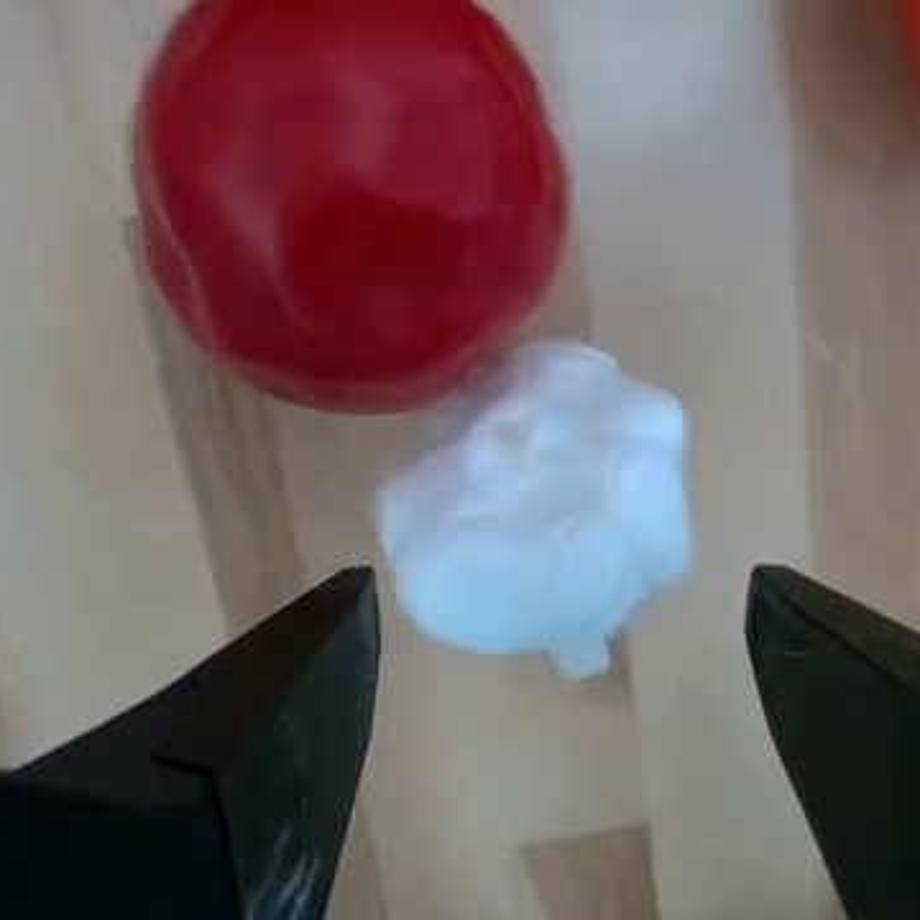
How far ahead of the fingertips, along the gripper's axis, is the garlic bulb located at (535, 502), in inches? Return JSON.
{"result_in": 0.8}
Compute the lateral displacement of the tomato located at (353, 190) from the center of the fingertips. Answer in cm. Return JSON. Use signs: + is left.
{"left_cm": 2.9}
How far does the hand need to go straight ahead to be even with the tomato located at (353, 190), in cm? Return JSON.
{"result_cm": 1.7}
